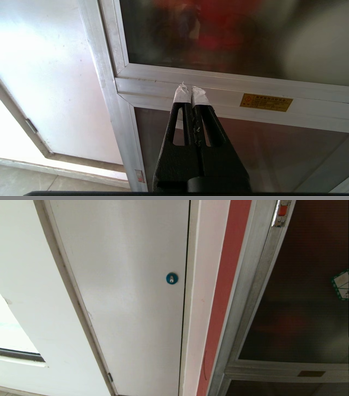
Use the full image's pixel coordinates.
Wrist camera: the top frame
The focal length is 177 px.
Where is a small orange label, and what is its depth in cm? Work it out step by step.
Pixel: (266, 102)
Edges: (241, 99), (289, 105)
Apparent size = √((289 - 241)² + (105 - 99)²) = 48 px
True size ≈ 9.2 cm
Depth = focal length · true size / apparent size = 177 · 9.2 / 48 = 33.9 cm
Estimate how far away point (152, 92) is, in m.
0.375
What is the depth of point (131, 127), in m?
0.459
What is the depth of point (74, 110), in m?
0.799
